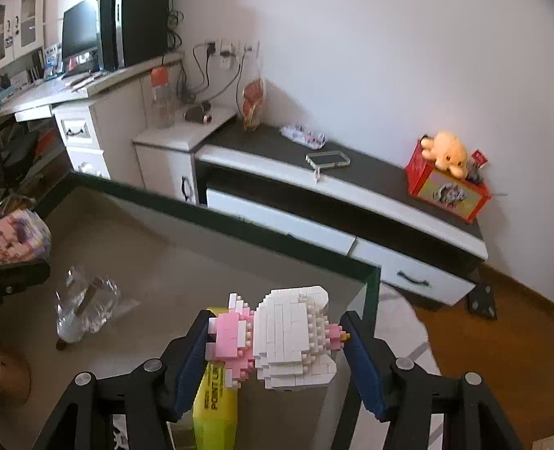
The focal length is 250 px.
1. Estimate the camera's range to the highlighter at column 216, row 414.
4.2 in
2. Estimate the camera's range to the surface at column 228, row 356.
3.2 in
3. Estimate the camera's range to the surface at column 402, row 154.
38.2 in
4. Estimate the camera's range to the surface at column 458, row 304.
39.5 in
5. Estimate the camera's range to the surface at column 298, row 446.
4.2 in
